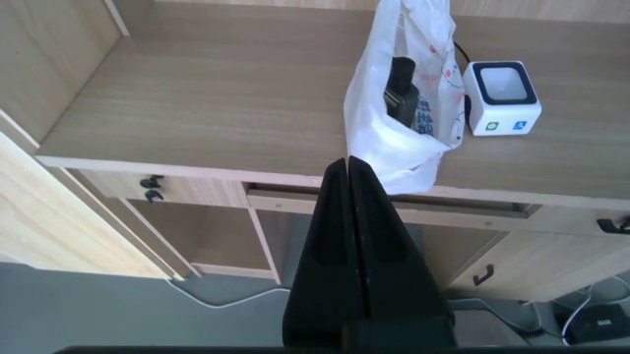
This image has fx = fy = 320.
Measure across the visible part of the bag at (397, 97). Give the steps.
Physical size ≈ 19.1 cm
Edge pixels: (345, 97), (464, 97)
Size in the image = 464 − 345 = 119 px
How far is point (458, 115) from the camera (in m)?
0.483
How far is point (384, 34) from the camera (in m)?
0.451
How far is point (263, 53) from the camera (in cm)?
66.1
